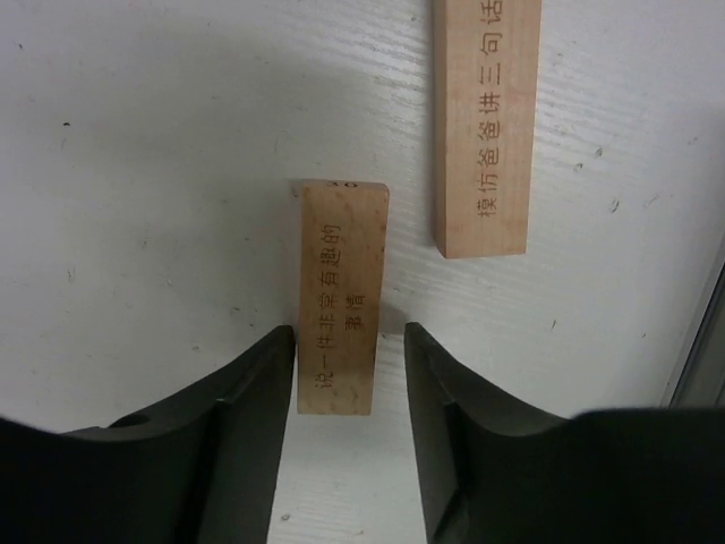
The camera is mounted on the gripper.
Q1. What's the actual width across the wood block @ (343,212)?
A1. 0.024 m.

Q2. Depth estimate for the wood block @ (343,212), please.
A2. 0.126 m.

